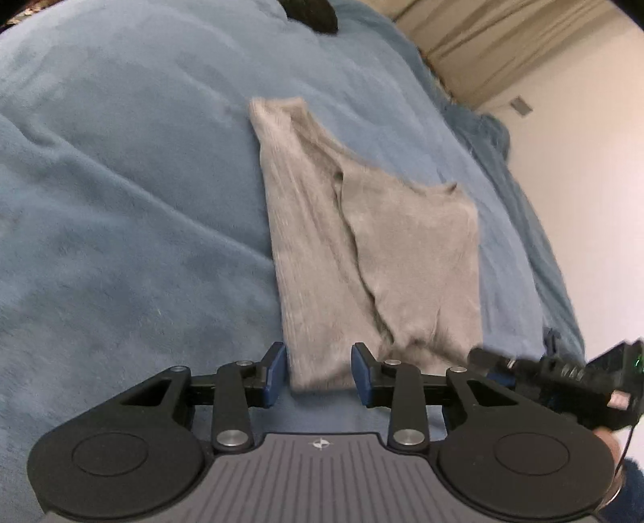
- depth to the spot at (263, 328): 15.4 centimetres
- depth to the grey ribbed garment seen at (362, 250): 21.5 centimetres
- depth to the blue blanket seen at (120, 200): 11.8 centimetres
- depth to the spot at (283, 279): 16.9 centimetres
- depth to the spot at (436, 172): 40.9 centimetres
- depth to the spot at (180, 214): 14.2 centimetres
